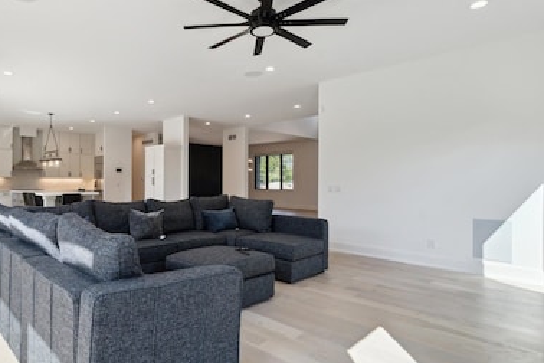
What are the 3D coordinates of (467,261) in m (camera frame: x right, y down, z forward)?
(2.33, 1.02, 4.88)

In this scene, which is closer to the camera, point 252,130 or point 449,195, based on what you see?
point 449,195

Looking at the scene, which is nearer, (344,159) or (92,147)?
(344,159)

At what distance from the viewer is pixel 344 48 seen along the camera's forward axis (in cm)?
460

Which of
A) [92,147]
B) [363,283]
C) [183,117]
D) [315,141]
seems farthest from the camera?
[315,141]

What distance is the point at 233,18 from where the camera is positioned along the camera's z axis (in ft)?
11.6

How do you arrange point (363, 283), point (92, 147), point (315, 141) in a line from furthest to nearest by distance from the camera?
point (315, 141)
point (92, 147)
point (363, 283)

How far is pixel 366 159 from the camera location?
567 cm

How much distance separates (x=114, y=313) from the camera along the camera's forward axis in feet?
3.75

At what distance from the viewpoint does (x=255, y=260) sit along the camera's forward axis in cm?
311

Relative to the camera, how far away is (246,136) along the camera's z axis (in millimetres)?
10061

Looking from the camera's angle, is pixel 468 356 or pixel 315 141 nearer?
pixel 468 356

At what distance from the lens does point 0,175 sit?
8.03 m

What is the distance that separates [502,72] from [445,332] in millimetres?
3376

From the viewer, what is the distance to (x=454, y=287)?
417 centimetres

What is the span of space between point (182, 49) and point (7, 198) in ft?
24.8

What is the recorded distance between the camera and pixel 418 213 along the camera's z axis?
5.25 meters

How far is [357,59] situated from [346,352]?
396cm

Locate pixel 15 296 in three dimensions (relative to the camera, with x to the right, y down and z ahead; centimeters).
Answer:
(-157, 70, 175)

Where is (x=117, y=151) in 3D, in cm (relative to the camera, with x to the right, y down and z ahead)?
(-476, -90, 942)

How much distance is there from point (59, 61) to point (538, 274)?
21.3 feet

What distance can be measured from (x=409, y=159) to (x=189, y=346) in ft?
15.1

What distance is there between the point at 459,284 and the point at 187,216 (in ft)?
10.8
